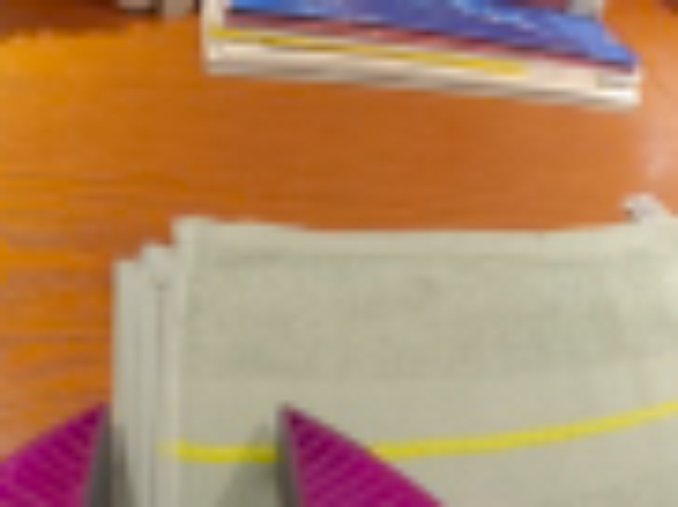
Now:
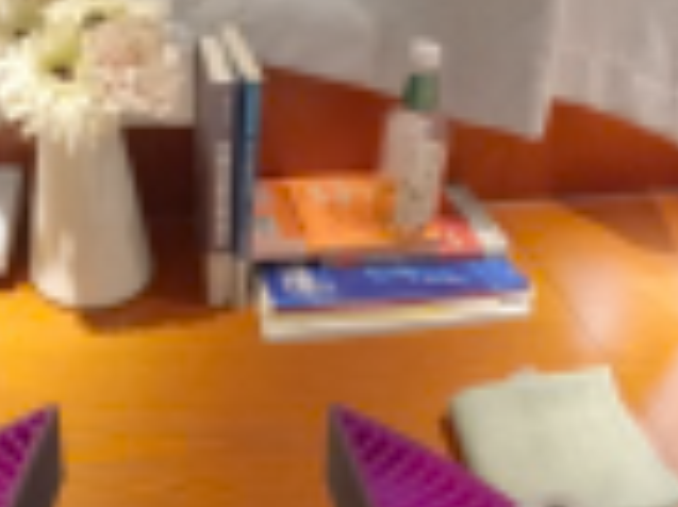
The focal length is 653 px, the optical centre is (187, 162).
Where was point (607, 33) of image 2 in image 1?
out of view
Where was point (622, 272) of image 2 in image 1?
out of view
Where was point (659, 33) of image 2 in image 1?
out of view
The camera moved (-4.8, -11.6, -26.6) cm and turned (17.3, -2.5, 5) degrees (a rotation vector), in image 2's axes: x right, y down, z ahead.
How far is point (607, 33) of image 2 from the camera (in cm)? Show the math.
In image 1: out of view, so can't triangulate
Estimated depth ~ 67.8 cm
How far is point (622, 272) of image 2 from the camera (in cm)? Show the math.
In image 1: out of view, so can't triangulate
Estimated depth ~ 66.3 cm
